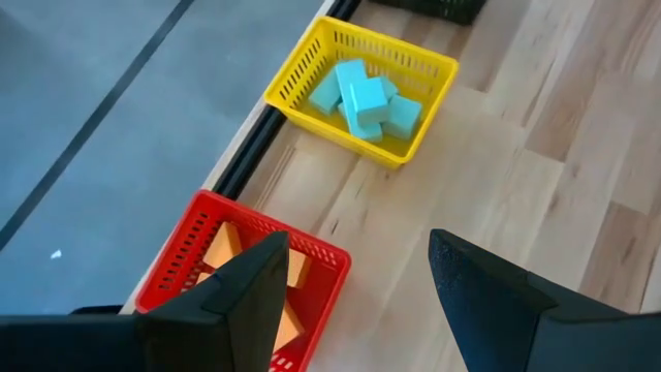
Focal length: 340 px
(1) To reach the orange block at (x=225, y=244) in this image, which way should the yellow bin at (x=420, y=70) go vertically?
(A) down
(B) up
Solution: A
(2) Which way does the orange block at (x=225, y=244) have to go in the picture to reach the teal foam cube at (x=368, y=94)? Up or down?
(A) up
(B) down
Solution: A
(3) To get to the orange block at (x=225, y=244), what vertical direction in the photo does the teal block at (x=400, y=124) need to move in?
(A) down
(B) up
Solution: A
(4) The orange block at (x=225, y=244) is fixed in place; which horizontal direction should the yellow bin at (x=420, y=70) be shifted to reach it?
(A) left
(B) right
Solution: A
